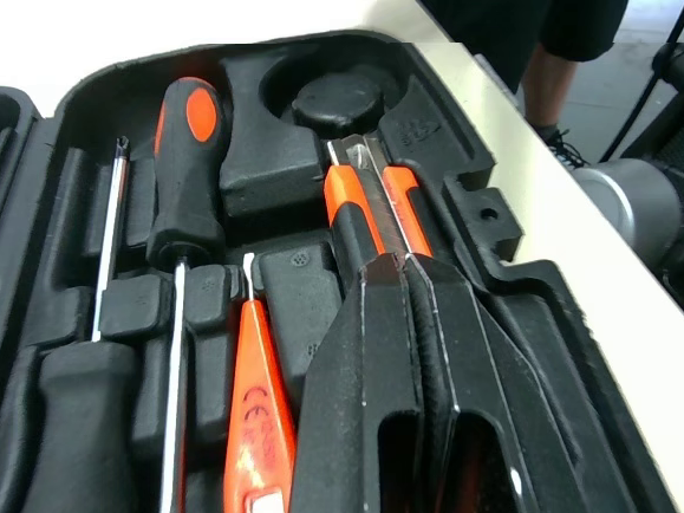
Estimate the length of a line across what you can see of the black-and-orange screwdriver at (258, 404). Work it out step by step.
Real span ~ 1.4 cm
Edge pixels: (232, 402), (288, 407)
Span in pixels = sqrt((288 - 232)**2 + (407 - 402)**2) = 56 px
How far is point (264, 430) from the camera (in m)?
0.105
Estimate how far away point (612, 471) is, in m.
0.092
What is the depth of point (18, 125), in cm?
16.9
